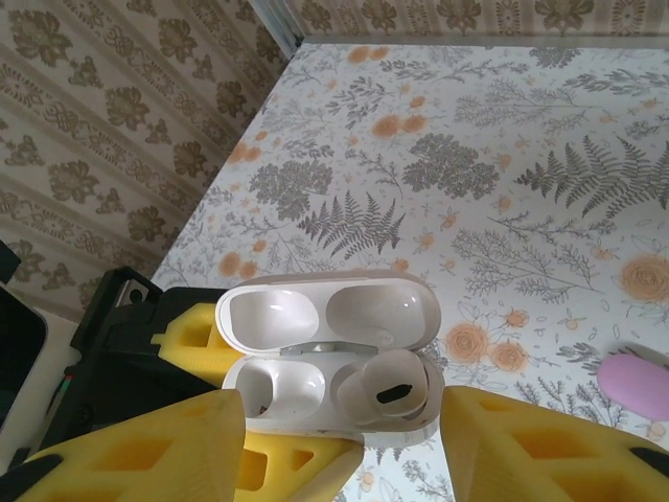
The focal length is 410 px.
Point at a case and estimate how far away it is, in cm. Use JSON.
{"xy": [329, 366], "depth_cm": 10.8}
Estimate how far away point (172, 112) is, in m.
0.700
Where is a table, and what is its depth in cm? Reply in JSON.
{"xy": [501, 157], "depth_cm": 48.4}
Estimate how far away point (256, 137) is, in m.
0.713
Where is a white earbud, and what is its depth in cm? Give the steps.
Pixel: (384, 392)
Edge pixels: (338, 398), (425, 376)
Size in the image = √((425 - 338)² + (398 - 376)²) = 90 px
Actual size ≈ 2.2 cm
Distance from the camera = focal length × actual size / size in the image = 410 × 2.2 / 90 = 10.0 cm
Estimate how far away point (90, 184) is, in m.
0.634
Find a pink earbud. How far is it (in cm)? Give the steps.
Pixel: (640, 382)
Edge pixels: (627, 409), (647, 361)
Size in the image = √((647 - 627)² + (409 - 361)²) = 52 px
Actual size ≈ 4.2 cm
Distance from the camera = focal length × actual size / size in the image = 410 × 4.2 / 52 = 33.1 cm
